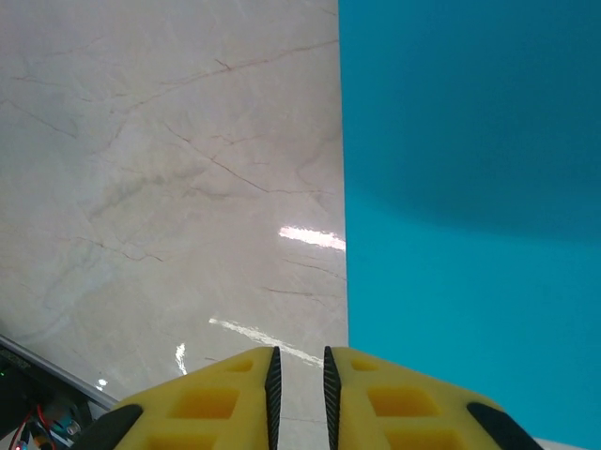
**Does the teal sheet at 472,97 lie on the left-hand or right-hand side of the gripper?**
Right

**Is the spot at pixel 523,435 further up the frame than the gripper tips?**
No

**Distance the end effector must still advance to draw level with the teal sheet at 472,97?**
About 4.8 centimeters

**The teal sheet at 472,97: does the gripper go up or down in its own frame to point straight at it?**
Up

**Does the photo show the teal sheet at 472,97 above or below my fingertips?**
Above

